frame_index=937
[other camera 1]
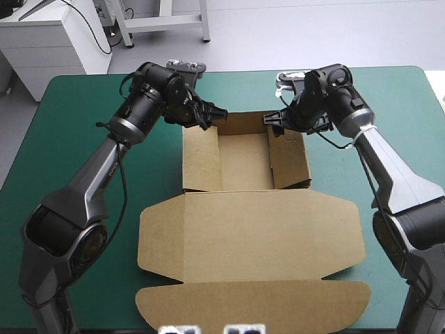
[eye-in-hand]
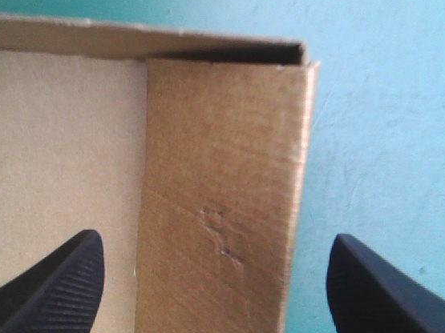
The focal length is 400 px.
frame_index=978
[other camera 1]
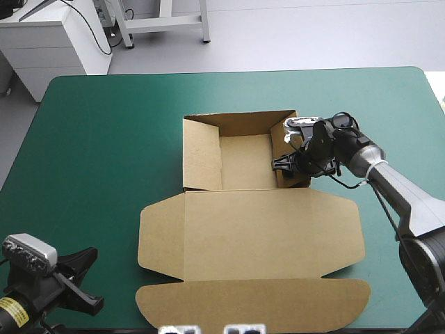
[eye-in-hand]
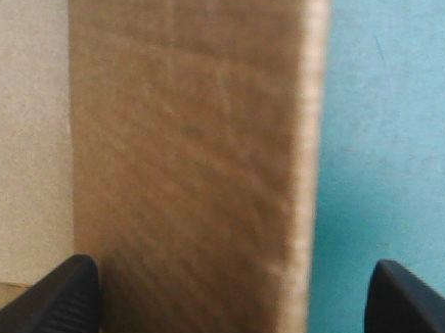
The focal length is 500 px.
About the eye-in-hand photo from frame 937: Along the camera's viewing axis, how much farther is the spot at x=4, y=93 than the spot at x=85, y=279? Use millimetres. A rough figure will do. 145 mm.
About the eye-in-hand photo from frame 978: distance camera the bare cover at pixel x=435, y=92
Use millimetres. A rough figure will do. 165 mm.
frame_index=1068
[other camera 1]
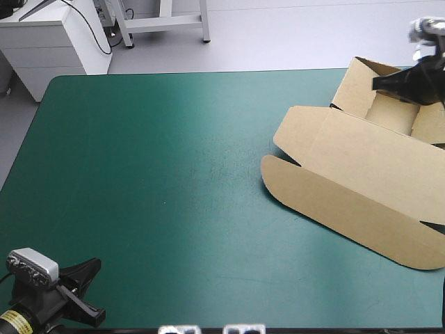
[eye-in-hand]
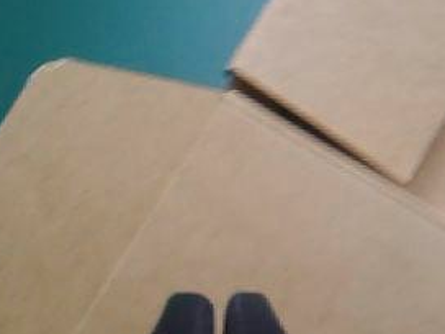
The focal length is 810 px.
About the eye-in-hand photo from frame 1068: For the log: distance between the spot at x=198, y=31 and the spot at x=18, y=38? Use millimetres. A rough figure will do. 117 mm.
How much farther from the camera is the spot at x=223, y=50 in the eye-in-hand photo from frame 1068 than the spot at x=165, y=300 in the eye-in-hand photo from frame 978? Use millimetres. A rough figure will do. 389 mm.
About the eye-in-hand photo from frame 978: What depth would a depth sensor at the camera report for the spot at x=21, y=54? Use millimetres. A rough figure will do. 171 mm.
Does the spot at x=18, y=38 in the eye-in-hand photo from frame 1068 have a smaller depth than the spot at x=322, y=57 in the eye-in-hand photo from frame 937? No.
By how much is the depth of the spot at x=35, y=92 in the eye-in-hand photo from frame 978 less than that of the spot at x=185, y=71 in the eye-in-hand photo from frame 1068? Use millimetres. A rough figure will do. 316 mm.
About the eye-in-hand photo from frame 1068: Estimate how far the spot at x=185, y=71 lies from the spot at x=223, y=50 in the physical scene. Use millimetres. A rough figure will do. 26 mm.
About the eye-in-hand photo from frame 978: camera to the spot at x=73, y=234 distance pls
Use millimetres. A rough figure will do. 171 mm.
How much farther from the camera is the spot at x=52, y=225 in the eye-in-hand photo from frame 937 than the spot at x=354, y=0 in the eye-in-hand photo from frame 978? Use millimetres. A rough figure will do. 93 mm.
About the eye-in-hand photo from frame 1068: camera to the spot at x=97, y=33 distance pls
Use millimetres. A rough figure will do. 507 mm.
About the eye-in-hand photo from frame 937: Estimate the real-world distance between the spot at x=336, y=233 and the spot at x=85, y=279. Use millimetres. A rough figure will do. 187 mm.
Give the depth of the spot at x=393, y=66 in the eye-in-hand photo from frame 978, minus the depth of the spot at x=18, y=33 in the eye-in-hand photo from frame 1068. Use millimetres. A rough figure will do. -350 mm.
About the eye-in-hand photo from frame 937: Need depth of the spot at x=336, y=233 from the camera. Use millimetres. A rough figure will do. 257 mm.
